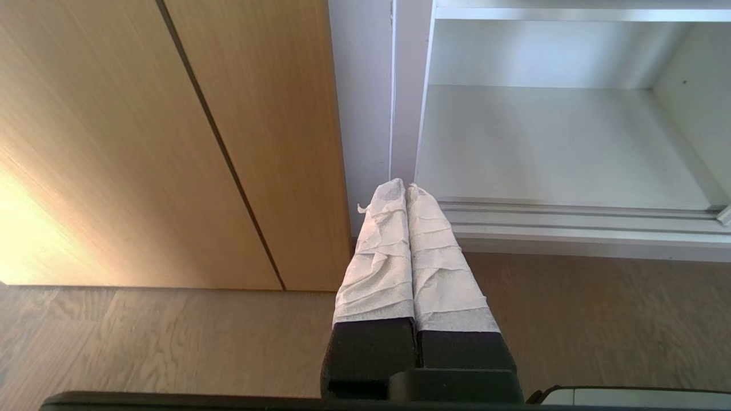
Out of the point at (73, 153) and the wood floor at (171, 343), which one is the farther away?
Out of the point at (73, 153) and the wood floor at (171, 343), the one further from the camera is the wood floor at (171, 343).
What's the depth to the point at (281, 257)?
The range from the camera to the point at (281, 257) is 72.1 cm.
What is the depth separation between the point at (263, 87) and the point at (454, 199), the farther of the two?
Subtracting the depth of the point at (263, 87) from that of the point at (454, 199) gives 47.6 cm.
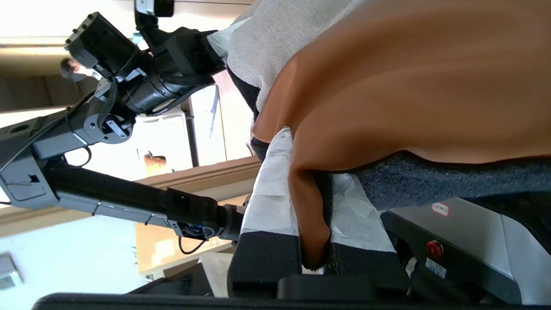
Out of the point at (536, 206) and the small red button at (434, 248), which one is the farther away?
Out of the point at (536, 206) and the small red button at (434, 248), the one further from the camera is the small red button at (434, 248).
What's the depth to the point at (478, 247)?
The range from the camera to the point at (478, 247) is 42.6 cm.
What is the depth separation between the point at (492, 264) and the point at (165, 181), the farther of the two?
Subtracting the depth of the point at (492, 264) from that of the point at (165, 181) gives 99.8 cm.
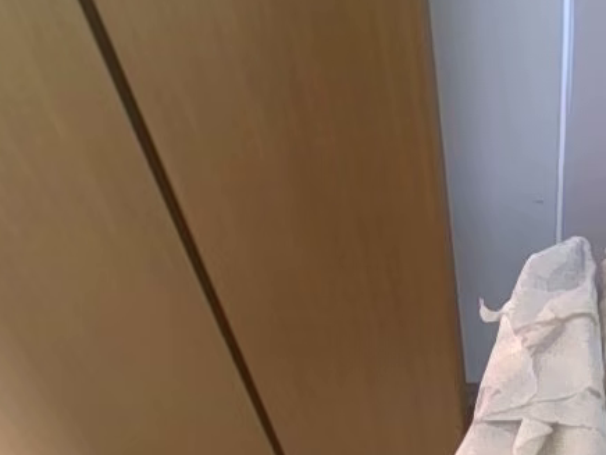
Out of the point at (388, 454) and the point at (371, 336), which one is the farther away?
Out of the point at (388, 454) and the point at (371, 336), the one further from the camera is the point at (388, 454).
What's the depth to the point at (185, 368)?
The range from the camera to the point at (185, 368) is 68.6 cm.
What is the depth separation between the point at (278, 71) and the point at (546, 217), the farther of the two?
Subtracting the depth of the point at (278, 71) from that of the point at (546, 217) gives 18.1 cm.
